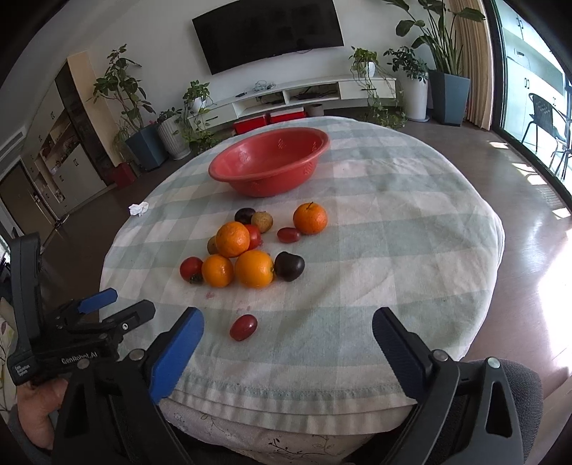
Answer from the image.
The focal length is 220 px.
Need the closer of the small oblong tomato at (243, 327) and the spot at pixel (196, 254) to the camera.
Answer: The small oblong tomato at (243, 327).
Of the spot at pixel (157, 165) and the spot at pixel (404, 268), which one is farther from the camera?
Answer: The spot at pixel (157, 165).
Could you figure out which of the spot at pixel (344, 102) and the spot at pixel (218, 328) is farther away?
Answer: The spot at pixel (344, 102).
